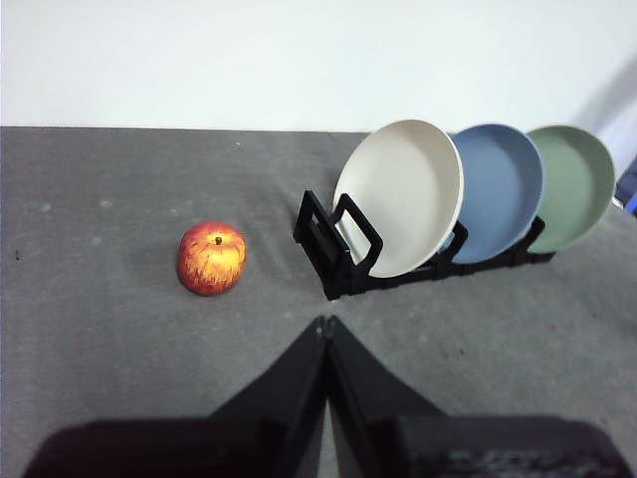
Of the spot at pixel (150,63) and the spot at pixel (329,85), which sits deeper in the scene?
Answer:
spot at pixel (329,85)
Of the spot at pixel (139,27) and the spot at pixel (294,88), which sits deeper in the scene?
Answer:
spot at pixel (294,88)
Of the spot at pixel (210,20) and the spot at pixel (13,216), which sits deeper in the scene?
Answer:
spot at pixel (210,20)
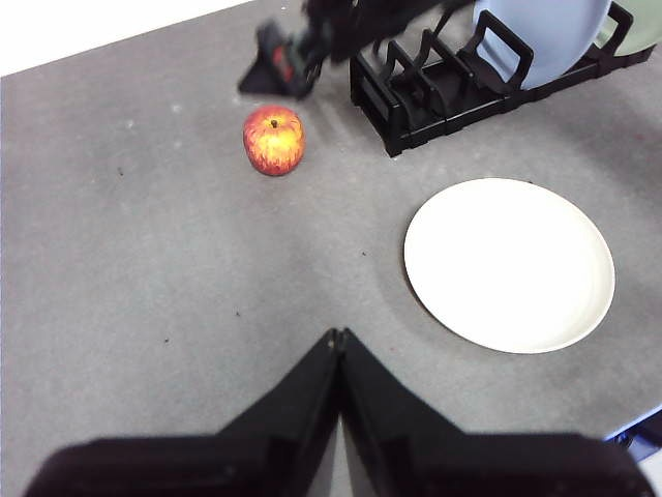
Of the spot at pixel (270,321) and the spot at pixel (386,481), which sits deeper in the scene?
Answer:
spot at pixel (270,321)
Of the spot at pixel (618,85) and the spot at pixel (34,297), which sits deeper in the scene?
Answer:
spot at pixel (618,85)
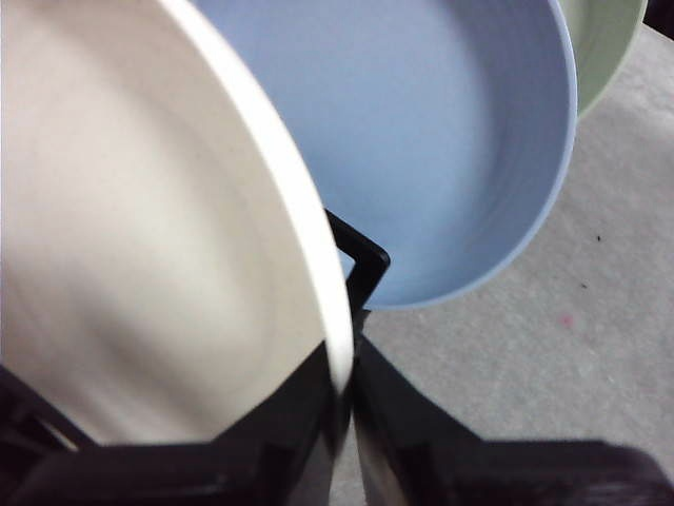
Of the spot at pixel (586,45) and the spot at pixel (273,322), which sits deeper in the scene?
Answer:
spot at pixel (586,45)
